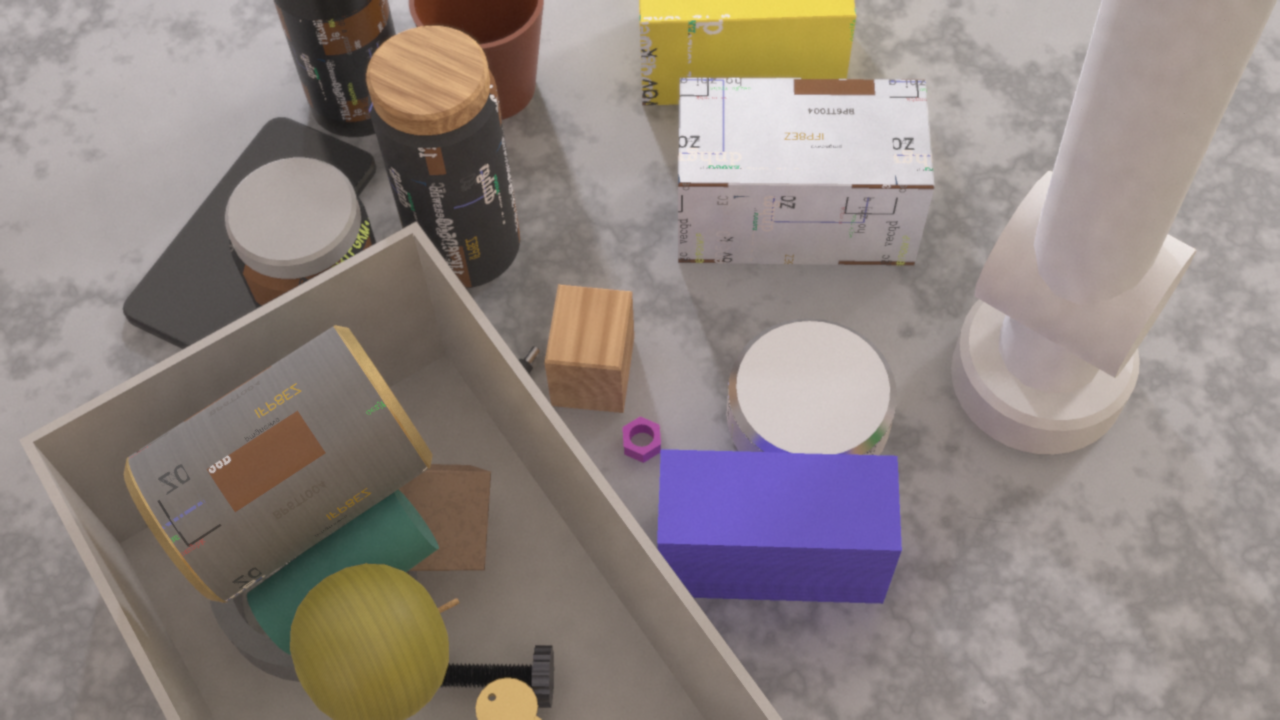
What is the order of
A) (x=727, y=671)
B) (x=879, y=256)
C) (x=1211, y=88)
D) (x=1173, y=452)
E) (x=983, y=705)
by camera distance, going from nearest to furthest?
(x=1211, y=88) → (x=727, y=671) → (x=983, y=705) → (x=1173, y=452) → (x=879, y=256)

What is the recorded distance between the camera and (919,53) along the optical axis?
90.3 cm

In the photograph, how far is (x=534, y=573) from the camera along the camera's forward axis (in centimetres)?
74.3

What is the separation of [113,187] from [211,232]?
0.075 meters

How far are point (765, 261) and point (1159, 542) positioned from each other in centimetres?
25.2

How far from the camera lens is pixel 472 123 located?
714 millimetres

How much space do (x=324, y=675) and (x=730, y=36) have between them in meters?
0.428

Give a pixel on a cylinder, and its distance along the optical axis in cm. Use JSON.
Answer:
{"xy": [345, 547], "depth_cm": 64.6}

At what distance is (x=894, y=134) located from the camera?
2.558 feet

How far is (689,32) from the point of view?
32.75 inches

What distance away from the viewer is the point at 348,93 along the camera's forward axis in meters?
0.846

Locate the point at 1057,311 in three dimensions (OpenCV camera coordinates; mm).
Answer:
(189, -22, 680)

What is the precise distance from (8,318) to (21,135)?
127mm

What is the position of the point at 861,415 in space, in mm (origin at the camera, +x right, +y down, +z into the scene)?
(110, 28, 746)

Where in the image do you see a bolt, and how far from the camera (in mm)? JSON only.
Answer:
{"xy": [525, 674], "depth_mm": 699}

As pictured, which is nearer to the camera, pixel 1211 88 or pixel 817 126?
pixel 1211 88

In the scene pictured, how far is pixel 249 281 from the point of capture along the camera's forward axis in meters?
0.719

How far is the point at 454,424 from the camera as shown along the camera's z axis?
0.784m

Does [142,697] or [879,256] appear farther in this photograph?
[879,256]
